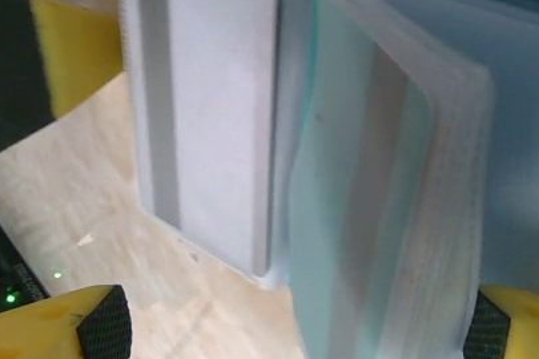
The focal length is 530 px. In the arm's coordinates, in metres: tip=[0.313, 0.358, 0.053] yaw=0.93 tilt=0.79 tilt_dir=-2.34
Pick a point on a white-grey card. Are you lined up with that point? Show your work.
White-grey card: at (220, 109)
Spot straight below the gripper: (421, 222)
Offset right in the image ~ -0.050 m
Offset up in the image ~ 0.020 m
Image right, in the arm's axes = (cos(yaw), sin(yaw)) = (cos(0.93), sin(0.93)) = (0.598, 0.802)
Image up, in the arm's axes = (-sin(yaw), cos(yaw)) = (-0.802, 0.598)
Move = offset right * image right + offset up * image up = -0.050 * (0.598, 0.802) + 0.020 * (-0.802, 0.598) = (-0.046, -0.028) m
Target = tip + move = (0.313, 0.358) + (-0.046, -0.028) = (0.267, 0.330) m
Length of the move = sqrt((-0.046)**2 + (-0.028)**2) = 0.054 m
Lined up (within 0.02 m)? 0.054 >= 0.02, so no
